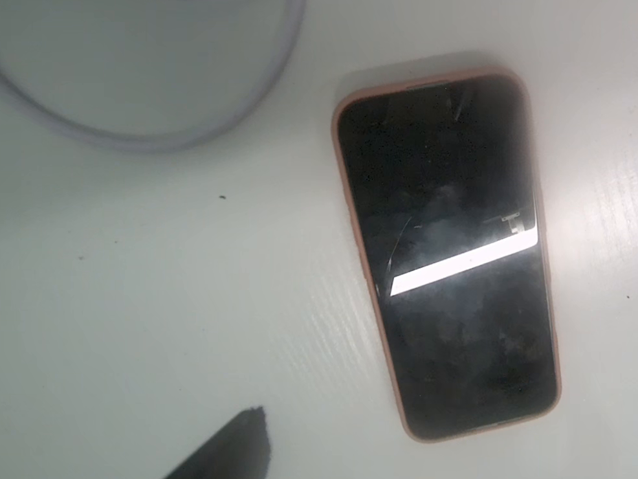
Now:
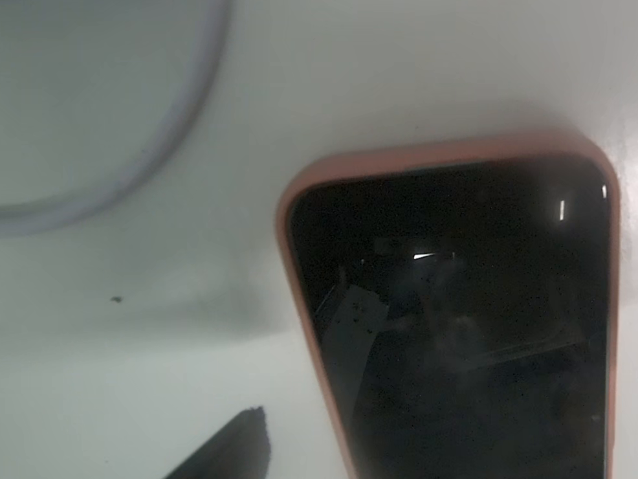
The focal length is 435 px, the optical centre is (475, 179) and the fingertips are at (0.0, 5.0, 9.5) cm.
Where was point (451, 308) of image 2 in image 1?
[439, 179]
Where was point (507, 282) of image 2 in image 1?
[473, 160]
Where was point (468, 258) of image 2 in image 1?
[448, 144]
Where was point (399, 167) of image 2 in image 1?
[404, 87]
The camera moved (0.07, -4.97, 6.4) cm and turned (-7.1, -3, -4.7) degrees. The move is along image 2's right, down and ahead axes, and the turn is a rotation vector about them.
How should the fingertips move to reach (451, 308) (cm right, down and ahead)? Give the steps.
In image 1: (439, 179)
Lens distortion: small
Corrected for the turn = (439, 179) rotated by (7.1, 3, 4.7) degrees = (464, 123)
Disparity in y = 123 - 308 = -185 px
Pixels from centre = 123 - 179 = -56 px
Depth = (focal length * move down - pixels from centre * move ahead) / disparity = (435 * (-4.97) - (-56) * 6.4) / (-185) = (-2161.95 - (-358.4)) / (-185) = -1803.55 / (-185) = 9.7 cm
Right of the camera ≈ -0.5 cm
Down from the camera ≈ 2.7 cm
Offset = (right, down, depth) - fingertips = (-0.5, 2.7, 9.7) - (0.0, 5.0, 9.5) = (-0.5, -2.3, 0.2) cm
Between the fingers? no
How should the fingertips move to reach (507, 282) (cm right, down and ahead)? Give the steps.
In image 1: (473, 160)
Lens distortion: small
Corrected for the turn = (473, 160) rotated by (7.1, 3, 4.7) degrees = (500, 106)
Disparity in y = 106 - 282 = -176 px
Pixels from centre = 106 - 179 = -73 px
Depth = (focal length * move down - pixels from centre * move ahead) / disparity = (435 * (-4.97) - (-73) * 6.4) / (-176) = (-2161.95 - (-467.2)) / (-176) = -1694.75 / (-176) = 9.6 cm
Right of the camera ≈ 0.7 cm
Down from the camera ≈ 2.1 cm
Offset = (right, down, depth) - fingertips = (0.7, 2.1, 9.6) - (0.0, 5.0, 9.5) = (0.7, -2.9, 0.1) cm
Between the fingers? no
